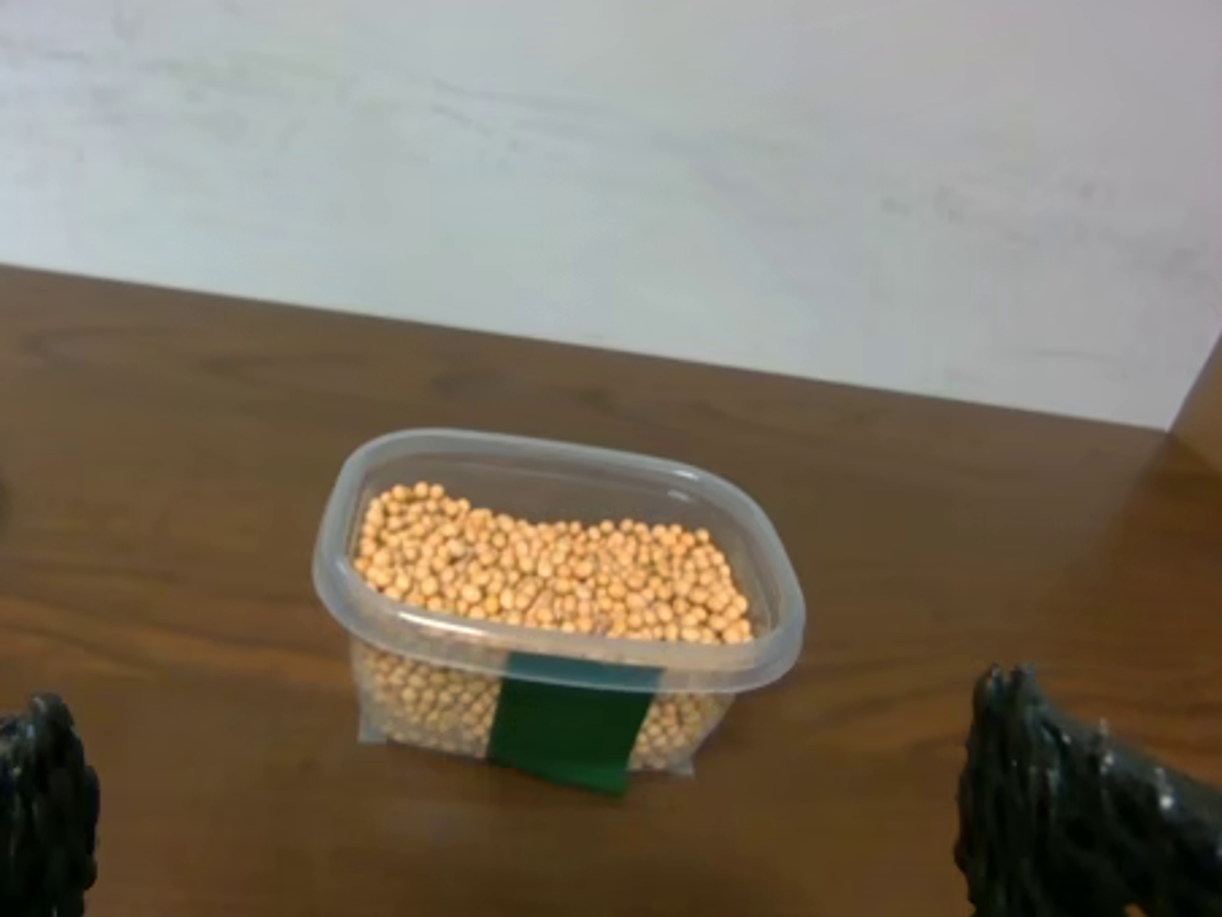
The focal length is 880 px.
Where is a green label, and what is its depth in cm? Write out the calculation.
Pixel: (566, 729)
Edges: (497, 702), (637, 732)
Apparent size = √((637 - 497)² + (732 - 702)²) = 143 px
Actual size ≈ 4.7 cm
Distance from the camera = focal length · actual size / apparent size = 880 · 4.7 / 143 = 28.9 cm
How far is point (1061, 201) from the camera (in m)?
0.595
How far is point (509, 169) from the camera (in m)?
0.567
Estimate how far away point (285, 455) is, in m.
0.445
